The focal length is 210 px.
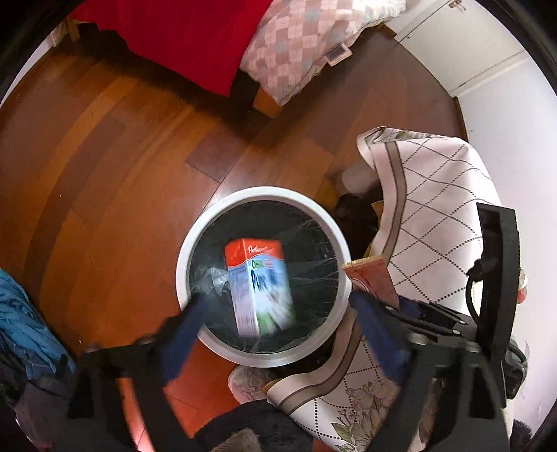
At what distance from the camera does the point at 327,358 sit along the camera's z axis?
0.33 metres

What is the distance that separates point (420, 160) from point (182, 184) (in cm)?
53.6

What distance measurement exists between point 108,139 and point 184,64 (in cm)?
30.6

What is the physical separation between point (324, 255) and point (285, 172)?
13.21 inches

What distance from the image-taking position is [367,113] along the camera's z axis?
75.9cm

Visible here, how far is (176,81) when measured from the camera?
0.50m

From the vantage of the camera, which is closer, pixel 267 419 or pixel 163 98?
pixel 267 419

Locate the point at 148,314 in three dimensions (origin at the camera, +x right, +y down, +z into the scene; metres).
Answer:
(-0.327, 0.195, 0.432)

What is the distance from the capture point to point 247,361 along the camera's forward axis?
24.4cm

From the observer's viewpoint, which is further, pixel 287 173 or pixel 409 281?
pixel 287 173

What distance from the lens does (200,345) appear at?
465 mm

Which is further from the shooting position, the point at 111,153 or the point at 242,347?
the point at 111,153

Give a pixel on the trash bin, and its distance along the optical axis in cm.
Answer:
(223, 342), 24.9 cm

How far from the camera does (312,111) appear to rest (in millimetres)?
655

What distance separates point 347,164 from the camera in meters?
0.67

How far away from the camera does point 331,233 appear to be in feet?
1.00

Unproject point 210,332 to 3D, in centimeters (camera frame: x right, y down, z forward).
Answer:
(-9.0, 12.5, 24.5)

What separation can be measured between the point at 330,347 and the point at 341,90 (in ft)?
3.02
